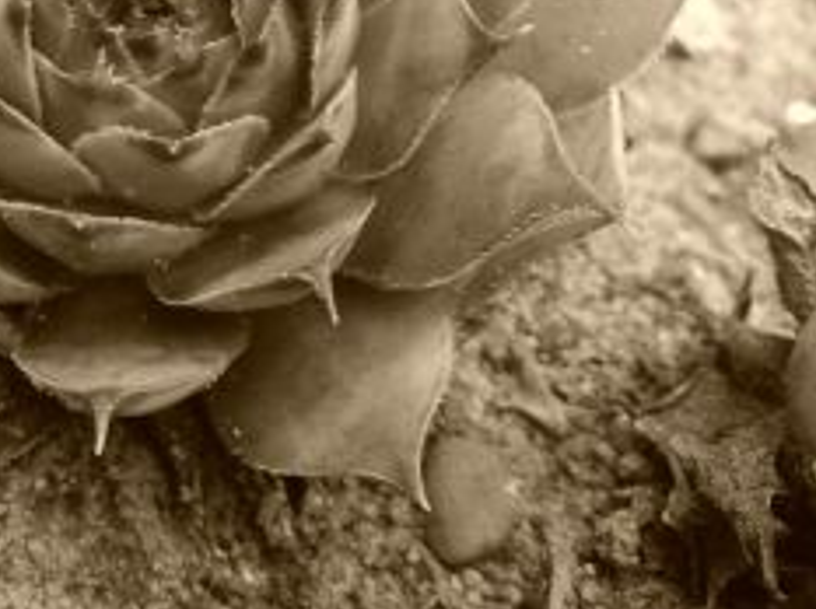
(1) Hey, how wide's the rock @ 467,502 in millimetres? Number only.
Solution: 8
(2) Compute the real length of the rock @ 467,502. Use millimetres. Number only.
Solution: 13
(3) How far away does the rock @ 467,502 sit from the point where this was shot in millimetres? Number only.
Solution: 332
